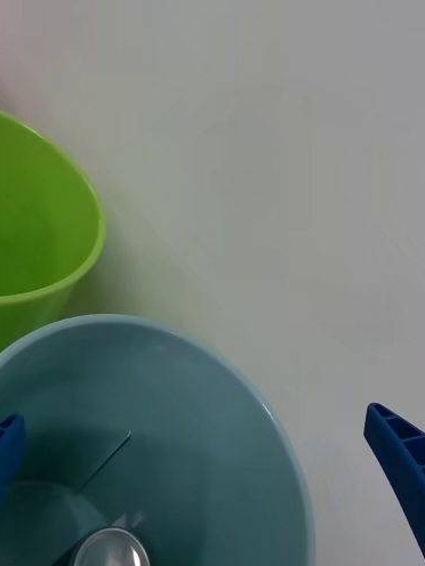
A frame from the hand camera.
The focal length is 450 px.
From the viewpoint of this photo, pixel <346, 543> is 330 millimetres away.
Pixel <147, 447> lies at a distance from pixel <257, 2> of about 292 millimetres.
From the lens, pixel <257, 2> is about 273 millimetres away.
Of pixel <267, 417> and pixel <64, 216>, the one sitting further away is pixel <64, 216>.
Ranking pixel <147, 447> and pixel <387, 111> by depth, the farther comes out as pixel <147, 447>.
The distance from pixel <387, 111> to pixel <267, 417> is 184 millimetres.
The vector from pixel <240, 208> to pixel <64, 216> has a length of 125 millimetres.
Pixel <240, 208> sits 312 millimetres from the camera.
